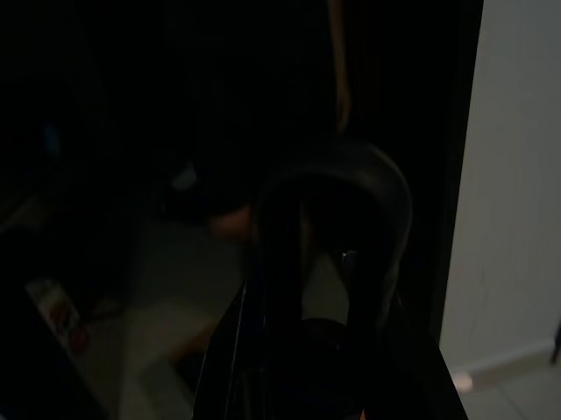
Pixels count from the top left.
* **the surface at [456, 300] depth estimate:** 71.5 cm
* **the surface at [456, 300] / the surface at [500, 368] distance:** 28.5 cm
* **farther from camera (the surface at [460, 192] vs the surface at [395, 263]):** the surface at [460, 192]
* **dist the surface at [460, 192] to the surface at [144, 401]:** 87.4 cm
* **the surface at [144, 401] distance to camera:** 89.3 cm
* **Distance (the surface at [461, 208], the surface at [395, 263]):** 62.9 cm
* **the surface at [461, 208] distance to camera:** 61.7 cm
